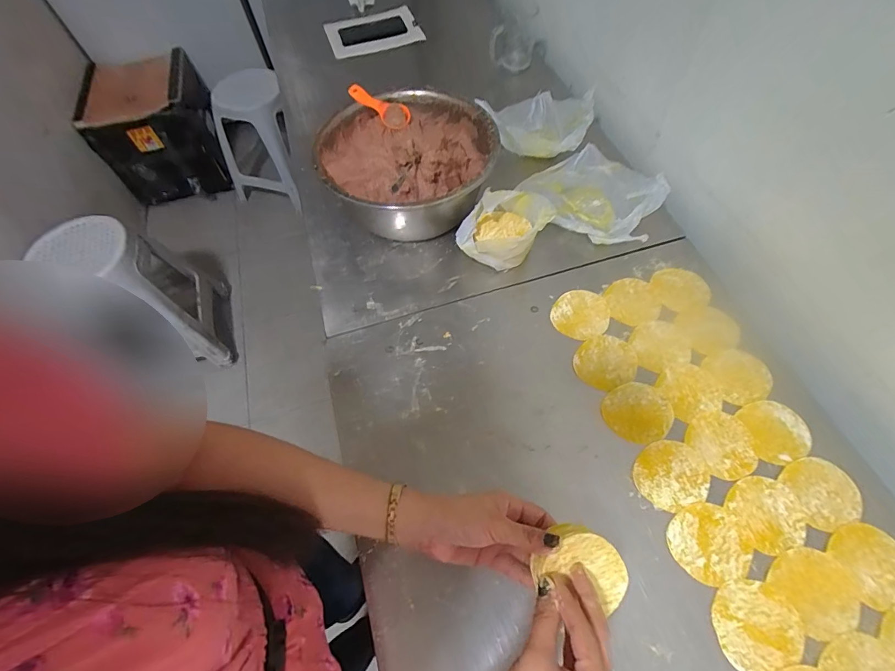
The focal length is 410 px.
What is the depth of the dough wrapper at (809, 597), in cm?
43.1
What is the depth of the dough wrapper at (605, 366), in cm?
57.6
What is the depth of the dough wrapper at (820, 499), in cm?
47.8
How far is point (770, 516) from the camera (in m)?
0.47
